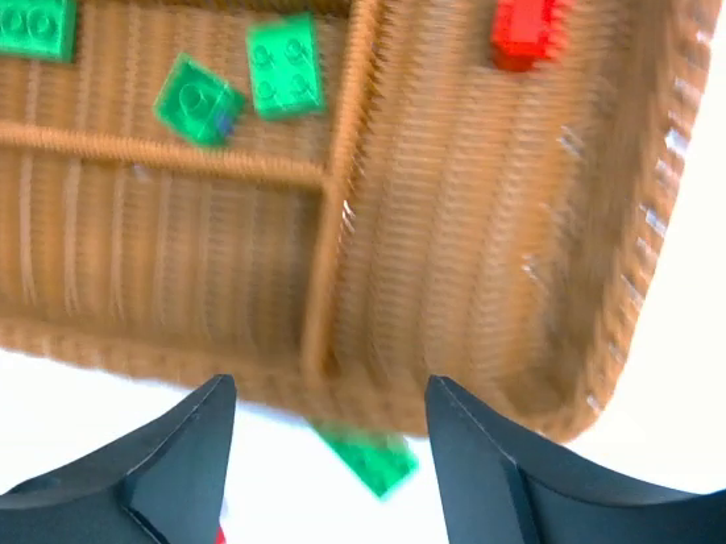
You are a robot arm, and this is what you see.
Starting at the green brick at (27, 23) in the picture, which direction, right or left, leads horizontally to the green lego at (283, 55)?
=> right
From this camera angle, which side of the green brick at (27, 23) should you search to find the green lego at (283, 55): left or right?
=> right
